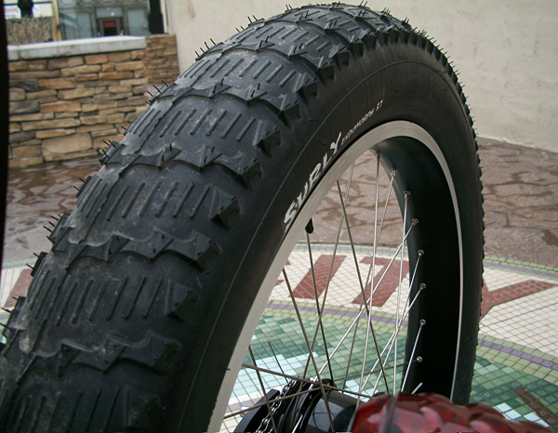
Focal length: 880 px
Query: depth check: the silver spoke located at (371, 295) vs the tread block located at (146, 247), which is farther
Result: the silver spoke
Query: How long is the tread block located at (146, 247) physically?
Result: 3.7 inches
